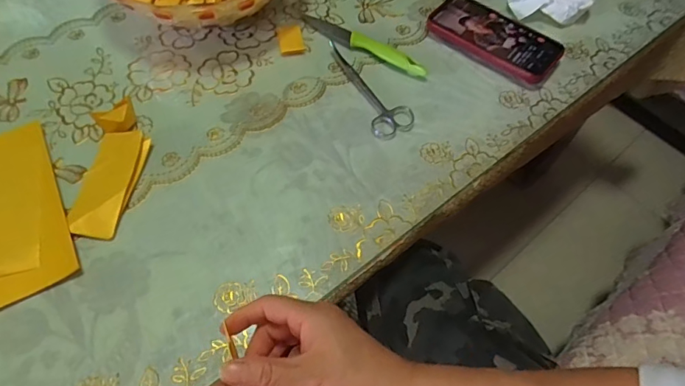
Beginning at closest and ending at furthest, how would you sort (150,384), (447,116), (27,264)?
(150,384) → (27,264) → (447,116)

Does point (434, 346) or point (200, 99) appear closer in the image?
point (434, 346)

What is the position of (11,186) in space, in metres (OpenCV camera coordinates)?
(-0.338, -0.006, 0.472)

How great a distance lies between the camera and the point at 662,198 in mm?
1089

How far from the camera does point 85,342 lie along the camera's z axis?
401 millimetres

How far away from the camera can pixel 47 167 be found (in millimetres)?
489

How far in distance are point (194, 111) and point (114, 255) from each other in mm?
187

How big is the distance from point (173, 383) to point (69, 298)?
5.01 inches

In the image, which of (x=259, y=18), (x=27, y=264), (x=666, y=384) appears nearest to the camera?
(x=666, y=384)

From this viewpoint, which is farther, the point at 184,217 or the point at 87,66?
the point at 87,66

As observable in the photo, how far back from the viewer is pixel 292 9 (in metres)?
0.633

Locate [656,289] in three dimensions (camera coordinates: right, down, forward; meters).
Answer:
(0.398, 0.123, 0.586)

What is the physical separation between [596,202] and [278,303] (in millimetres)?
1003

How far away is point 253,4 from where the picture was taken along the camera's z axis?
21.18 inches

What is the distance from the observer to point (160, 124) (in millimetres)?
524

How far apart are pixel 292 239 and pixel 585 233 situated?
81.9 cm

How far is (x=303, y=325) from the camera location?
29.5 centimetres

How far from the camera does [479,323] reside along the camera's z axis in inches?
18.32

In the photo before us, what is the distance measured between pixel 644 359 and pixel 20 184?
0.707m

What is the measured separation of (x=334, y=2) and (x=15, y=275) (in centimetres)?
49.7

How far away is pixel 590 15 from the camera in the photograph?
638 millimetres

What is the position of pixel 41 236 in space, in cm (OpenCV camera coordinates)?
(-28.8, 4.2, 44.3)

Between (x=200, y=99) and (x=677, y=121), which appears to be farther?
(x=677, y=121)
